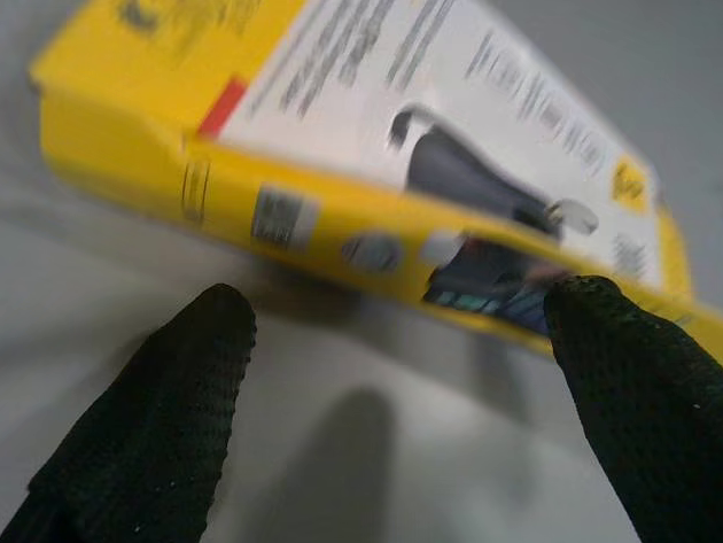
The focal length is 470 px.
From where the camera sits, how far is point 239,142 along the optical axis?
0.098 meters

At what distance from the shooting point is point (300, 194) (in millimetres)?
96

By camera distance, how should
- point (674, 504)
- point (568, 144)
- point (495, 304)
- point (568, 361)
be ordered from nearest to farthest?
point (674, 504) → point (568, 361) → point (495, 304) → point (568, 144)

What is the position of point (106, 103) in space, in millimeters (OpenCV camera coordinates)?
(-48, -31, 87)

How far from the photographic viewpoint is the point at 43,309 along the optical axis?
97 mm

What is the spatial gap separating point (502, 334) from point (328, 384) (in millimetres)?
52

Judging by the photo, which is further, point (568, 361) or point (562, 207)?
point (562, 207)

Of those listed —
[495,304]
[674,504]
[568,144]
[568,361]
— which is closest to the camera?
[674,504]

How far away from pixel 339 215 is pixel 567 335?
5.1 cm

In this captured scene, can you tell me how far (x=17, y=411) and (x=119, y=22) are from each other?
0.257ft

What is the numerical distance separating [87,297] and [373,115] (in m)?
0.080

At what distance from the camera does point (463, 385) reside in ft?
0.451

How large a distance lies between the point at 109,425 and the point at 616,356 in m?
0.074

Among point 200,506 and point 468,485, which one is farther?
point 468,485

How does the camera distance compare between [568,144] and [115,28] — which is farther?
[568,144]

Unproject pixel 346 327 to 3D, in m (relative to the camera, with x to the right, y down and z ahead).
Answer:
(-0.004, 0.015, 0.128)

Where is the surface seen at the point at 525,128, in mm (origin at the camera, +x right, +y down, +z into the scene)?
(54, -47, 152)

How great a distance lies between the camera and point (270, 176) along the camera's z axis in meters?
0.095

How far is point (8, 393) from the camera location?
8.9 cm

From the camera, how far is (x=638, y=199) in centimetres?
17.5

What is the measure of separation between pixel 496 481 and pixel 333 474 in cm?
4.8

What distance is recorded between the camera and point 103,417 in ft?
0.201

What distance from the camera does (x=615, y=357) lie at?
2.88 inches
